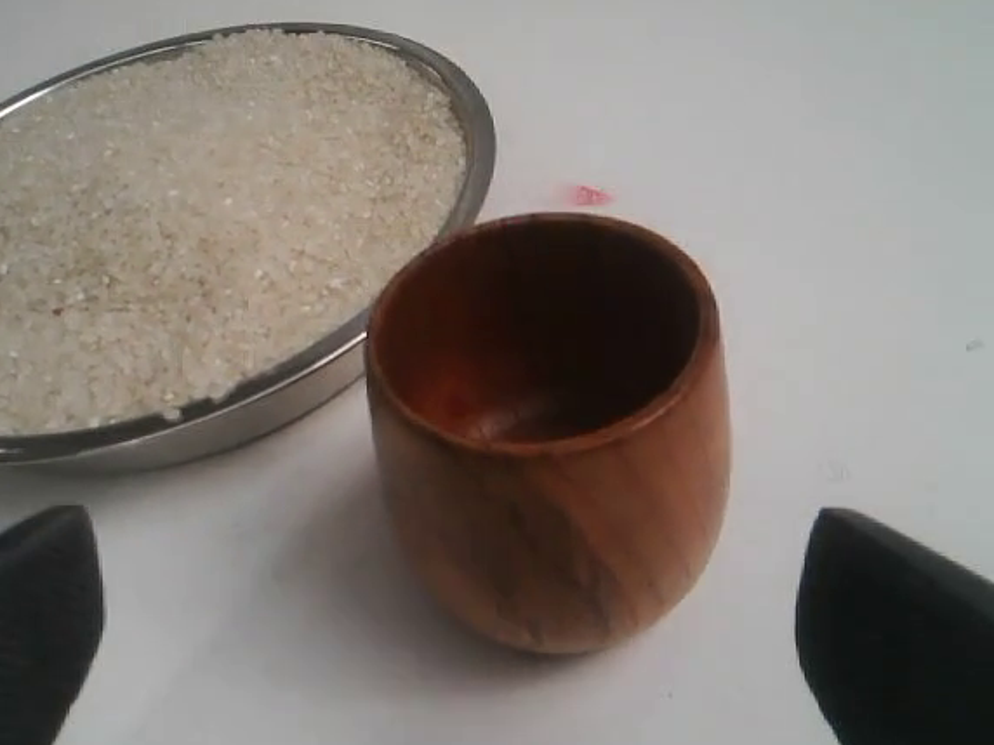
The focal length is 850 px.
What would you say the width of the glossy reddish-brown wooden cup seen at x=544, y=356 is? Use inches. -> 2.6 in
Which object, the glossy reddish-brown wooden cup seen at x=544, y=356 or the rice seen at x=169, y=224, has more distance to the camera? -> the rice
